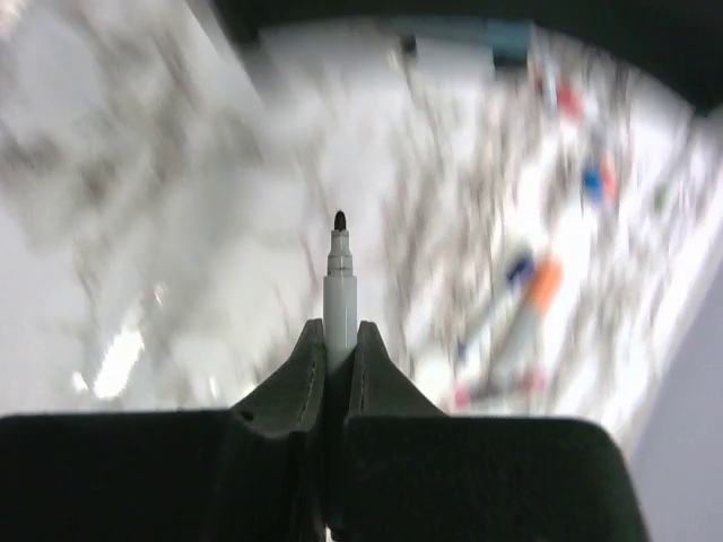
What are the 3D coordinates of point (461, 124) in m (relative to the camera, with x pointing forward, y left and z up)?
(0.320, -0.070, 0.107)

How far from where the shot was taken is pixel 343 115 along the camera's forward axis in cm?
27.4

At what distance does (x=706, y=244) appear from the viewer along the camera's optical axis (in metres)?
0.556

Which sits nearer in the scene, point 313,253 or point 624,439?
point 313,253

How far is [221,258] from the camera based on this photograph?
0.255 m

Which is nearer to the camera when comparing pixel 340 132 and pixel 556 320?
pixel 340 132

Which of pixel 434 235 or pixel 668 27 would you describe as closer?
pixel 668 27

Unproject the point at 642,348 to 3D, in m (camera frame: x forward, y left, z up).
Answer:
(0.531, -0.336, -0.091)

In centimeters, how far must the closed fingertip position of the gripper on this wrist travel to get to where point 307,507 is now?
8.6

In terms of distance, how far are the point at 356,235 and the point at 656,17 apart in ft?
0.772

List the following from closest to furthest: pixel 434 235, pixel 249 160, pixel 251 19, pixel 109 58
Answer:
pixel 251 19, pixel 109 58, pixel 249 160, pixel 434 235

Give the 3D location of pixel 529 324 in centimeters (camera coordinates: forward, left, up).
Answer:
(39.3, -14.6, -4.6)

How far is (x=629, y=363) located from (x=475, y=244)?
0.314 meters

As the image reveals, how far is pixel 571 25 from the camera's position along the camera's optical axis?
7.5 cm

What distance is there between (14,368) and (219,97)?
0.171 metres

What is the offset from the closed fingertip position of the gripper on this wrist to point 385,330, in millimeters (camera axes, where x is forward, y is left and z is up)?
(178, -22, -22)

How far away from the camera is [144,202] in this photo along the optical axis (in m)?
0.229

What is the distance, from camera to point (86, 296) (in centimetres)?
22.5

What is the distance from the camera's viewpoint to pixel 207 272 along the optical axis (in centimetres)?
25.3

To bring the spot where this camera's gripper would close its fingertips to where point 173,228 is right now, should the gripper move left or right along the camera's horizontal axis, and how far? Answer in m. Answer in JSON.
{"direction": "left", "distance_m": 0.097}

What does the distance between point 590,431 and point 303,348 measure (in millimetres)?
90

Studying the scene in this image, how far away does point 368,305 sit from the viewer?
315mm

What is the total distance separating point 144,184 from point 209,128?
0.149 feet

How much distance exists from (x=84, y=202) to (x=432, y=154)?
0.215 metres

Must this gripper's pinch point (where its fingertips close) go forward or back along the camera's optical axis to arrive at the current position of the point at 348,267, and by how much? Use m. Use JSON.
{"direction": "back", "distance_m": 0.032}

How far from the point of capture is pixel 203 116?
0.234 m

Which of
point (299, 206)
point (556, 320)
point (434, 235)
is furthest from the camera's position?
point (556, 320)
